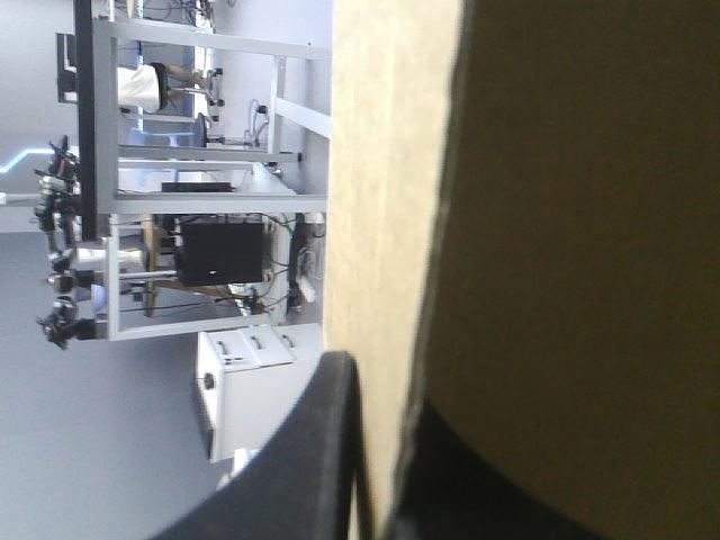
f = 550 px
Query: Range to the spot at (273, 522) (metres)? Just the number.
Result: 0.061
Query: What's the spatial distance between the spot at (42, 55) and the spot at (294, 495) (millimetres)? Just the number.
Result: 999
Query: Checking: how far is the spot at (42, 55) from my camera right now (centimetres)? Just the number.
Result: 88.0
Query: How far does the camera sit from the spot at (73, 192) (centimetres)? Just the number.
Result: 66.4
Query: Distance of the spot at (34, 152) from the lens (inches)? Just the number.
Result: 34.8
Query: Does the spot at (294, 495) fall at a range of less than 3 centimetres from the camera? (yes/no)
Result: No
